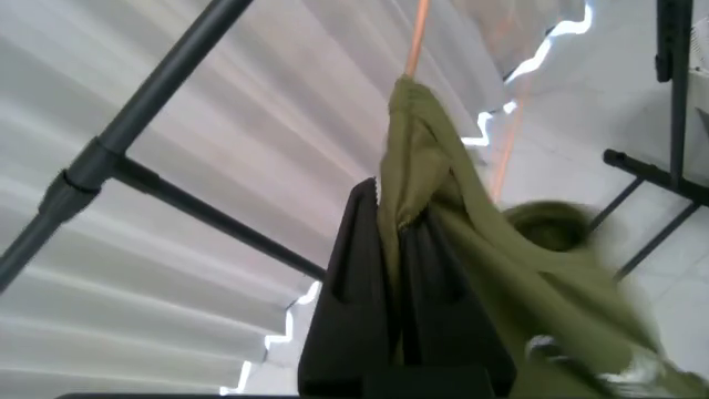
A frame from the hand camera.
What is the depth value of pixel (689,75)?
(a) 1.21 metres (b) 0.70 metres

(b)

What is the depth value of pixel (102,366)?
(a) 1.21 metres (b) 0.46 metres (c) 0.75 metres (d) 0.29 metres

(a)

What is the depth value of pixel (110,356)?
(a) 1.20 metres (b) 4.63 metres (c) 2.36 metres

(a)

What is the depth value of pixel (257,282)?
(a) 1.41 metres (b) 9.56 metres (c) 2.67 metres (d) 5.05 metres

(a)

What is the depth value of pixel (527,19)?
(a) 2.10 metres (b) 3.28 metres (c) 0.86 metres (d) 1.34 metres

(d)

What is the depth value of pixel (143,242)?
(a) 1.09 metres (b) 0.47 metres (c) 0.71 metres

(a)

